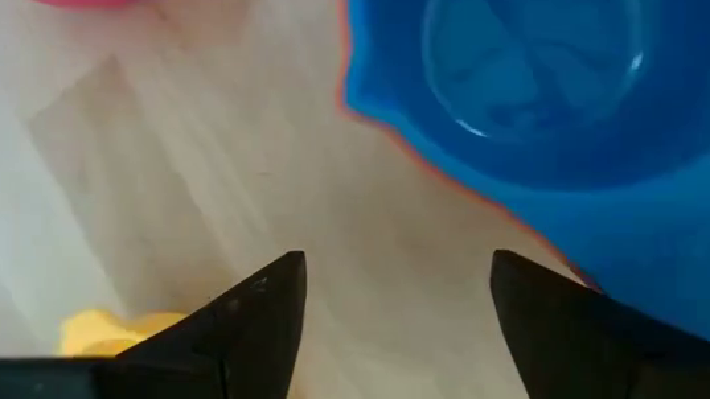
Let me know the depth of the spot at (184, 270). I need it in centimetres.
15.1 cm.
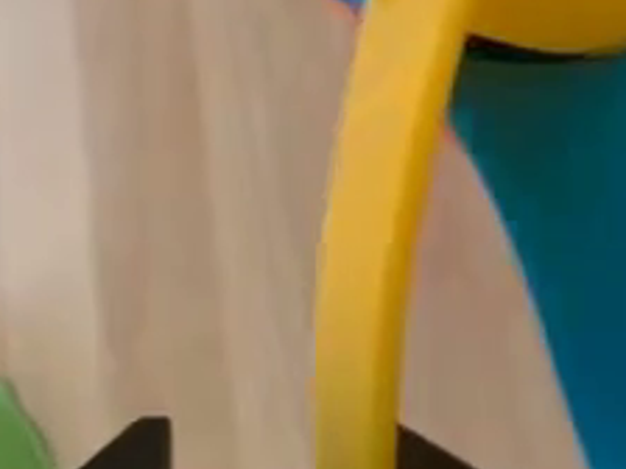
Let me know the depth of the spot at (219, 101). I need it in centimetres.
23.1 cm.
